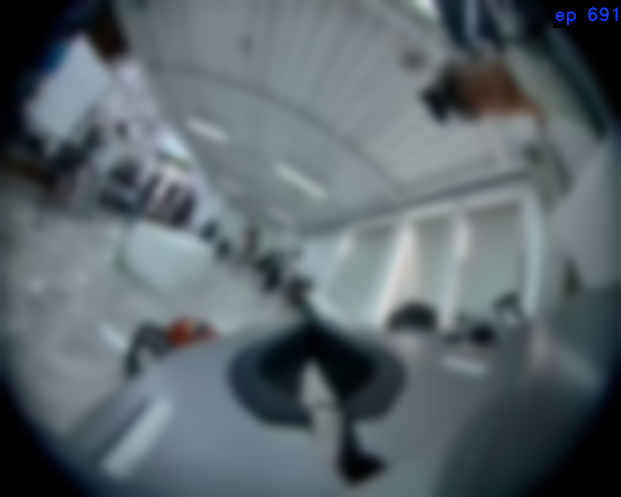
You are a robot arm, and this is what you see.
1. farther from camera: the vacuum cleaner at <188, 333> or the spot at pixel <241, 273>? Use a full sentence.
Between the vacuum cleaner at <188, 333> and the spot at pixel <241, 273>, the greater distance from the camera belongs to the spot at pixel <241, 273>.
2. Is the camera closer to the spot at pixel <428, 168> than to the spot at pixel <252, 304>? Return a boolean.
true
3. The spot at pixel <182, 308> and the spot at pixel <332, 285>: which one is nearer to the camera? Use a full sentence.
Comparing the spot at pixel <182, 308> with the spot at pixel <332, 285>, the nearer to the camera is the spot at pixel <182, 308>.
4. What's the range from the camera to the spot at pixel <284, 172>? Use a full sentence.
The spot at pixel <284, 172> lies at roughly 9.0 ft from the camera.
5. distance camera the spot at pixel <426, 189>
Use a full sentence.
Measured from the camera, the spot at pixel <426, 189> is 5.6 ft away.
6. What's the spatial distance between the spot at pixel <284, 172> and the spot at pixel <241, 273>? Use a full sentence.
The straight-line distance between the spot at pixel <284, 172> and the spot at pixel <241, 273> is 10.6 ft.
